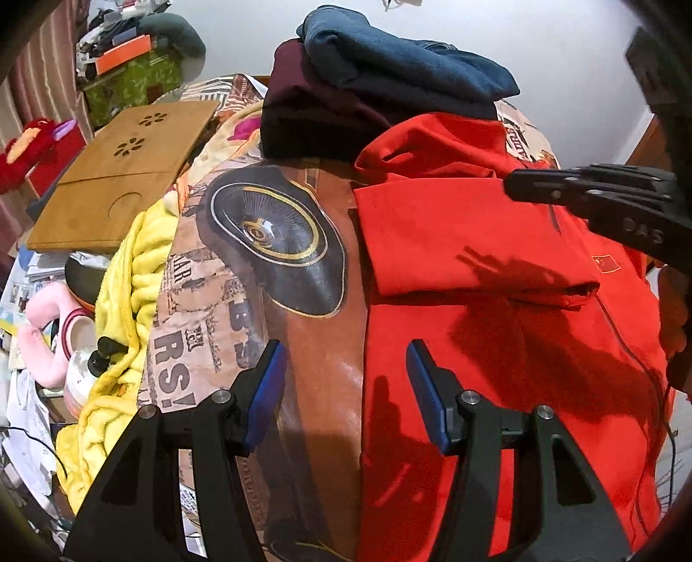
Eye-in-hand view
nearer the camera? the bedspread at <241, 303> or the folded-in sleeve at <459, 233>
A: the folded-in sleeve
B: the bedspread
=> B
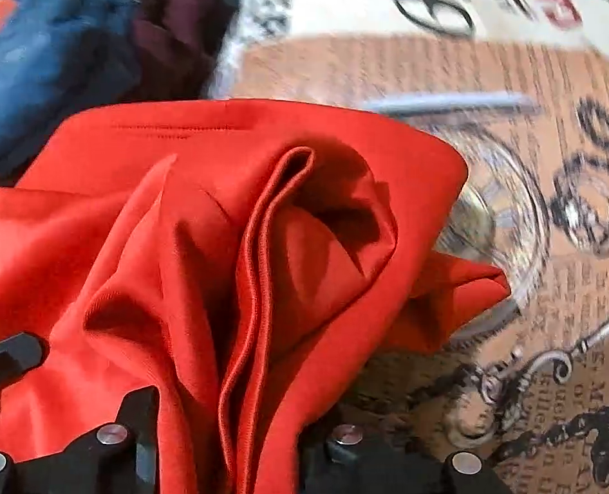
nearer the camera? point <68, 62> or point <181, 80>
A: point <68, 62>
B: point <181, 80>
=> A
